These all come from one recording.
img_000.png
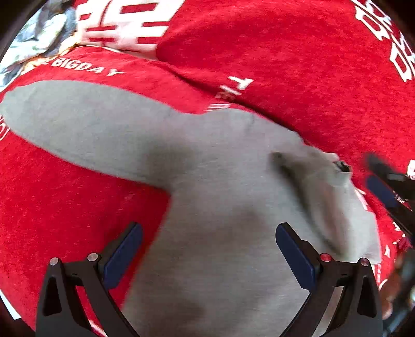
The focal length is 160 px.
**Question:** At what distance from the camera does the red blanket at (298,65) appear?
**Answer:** Seen from the camera, the red blanket at (298,65) lies at a depth of 0.167 meters.

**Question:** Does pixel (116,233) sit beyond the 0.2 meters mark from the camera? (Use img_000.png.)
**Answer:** No

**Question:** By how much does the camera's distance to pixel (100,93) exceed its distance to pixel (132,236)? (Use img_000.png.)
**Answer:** The depth of pixel (100,93) exceeds that of pixel (132,236) by 0.063 meters.

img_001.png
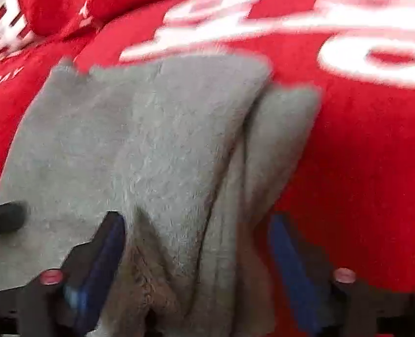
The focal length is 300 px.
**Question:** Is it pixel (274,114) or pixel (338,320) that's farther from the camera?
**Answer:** When pixel (274,114) and pixel (338,320) are compared by camera distance, the farther is pixel (274,114).

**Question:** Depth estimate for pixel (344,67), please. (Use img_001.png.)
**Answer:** The z-distance from the camera to pixel (344,67) is 0.203 meters.

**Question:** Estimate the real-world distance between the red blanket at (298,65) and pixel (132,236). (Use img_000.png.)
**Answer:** The estimated distance from pixel (132,236) to the red blanket at (298,65) is 0.287 meters.

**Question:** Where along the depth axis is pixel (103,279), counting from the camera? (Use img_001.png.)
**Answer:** Pixel (103,279) appears at a camera distance of 0.086 meters.

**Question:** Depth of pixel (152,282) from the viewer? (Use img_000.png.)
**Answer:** From the lens, pixel (152,282) is about 0.095 meters away.

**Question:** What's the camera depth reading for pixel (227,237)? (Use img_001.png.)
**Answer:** The distance from the camera to pixel (227,237) comes out to 0.130 meters.

